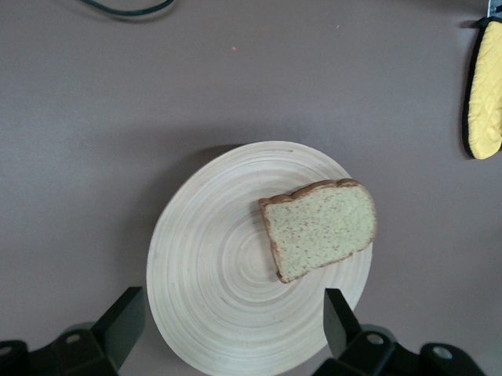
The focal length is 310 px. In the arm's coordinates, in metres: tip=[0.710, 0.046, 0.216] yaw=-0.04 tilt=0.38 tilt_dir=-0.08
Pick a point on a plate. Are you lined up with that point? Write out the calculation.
Plate: at (223, 311)
Going straight down, the gripper lands at: (182, 233)
Error right in the image ~ 0.049 m
Error up in the image ~ -0.110 m
Image right, in the arm's axes = (cos(yaw), sin(yaw)) = (cos(-0.04), sin(-0.04)) = (0.999, -0.040)
Image up, in the arm's axes = (-sin(yaw), cos(yaw)) = (0.040, 0.999)
Move = error right * image right + error up * image up = 0.049 * (0.999, -0.040) + (-0.110) * (0.040, 0.999) = (0.045, -0.112) m
Goal = tip + move = (0.710, 0.046) + (0.045, -0.112) = (0.755, -0.066) m
Distance to move = sqrt(0.045**2 + (-0.112)**2) = 0.121 m
Lined up (within 0.02 m)? 0.121 >= 0.02, so no
